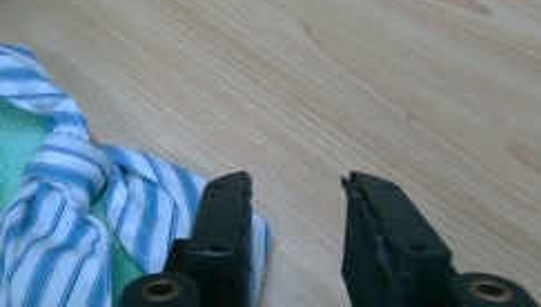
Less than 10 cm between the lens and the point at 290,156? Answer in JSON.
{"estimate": false}

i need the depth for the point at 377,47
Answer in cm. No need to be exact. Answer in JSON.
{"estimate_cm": 19}

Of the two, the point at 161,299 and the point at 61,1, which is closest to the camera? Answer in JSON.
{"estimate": "point at 161,299"}

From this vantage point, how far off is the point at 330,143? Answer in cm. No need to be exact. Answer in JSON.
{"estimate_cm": 17}

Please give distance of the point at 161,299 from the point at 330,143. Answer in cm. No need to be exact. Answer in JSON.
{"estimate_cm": 11}

